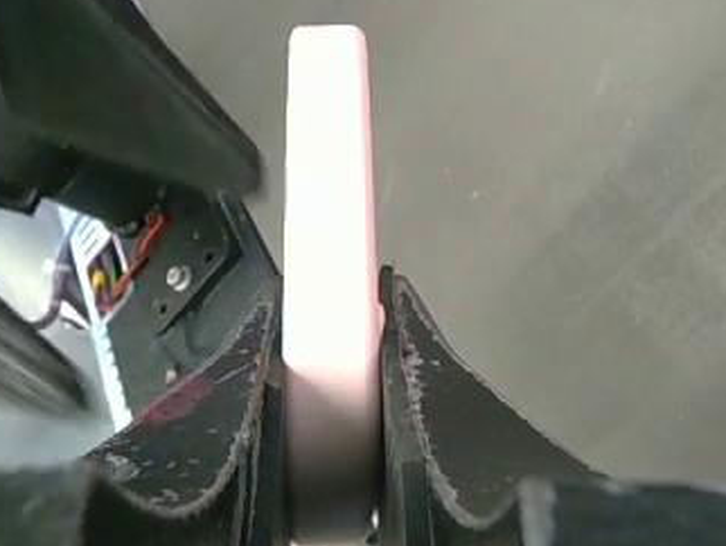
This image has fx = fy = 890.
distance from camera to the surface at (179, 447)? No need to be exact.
8 cm.

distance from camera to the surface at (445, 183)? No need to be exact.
39 cm.

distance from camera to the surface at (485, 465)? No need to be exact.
8 cm.

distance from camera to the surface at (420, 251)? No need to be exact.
39 cm.

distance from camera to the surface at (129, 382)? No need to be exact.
49 cm.

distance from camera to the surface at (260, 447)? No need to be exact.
8 cm.

